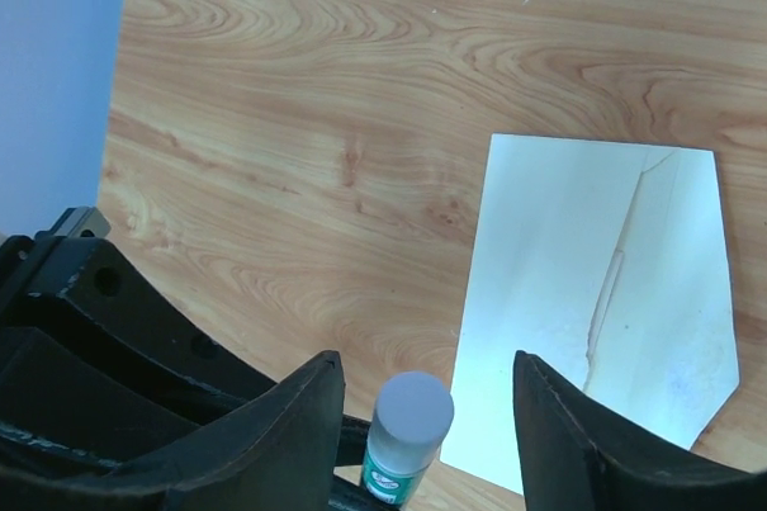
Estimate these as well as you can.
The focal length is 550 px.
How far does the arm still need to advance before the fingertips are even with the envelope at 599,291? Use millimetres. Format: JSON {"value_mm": 124}
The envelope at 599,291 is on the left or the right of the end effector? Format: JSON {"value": "right"}
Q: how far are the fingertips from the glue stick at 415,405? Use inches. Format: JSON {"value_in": 0.4}
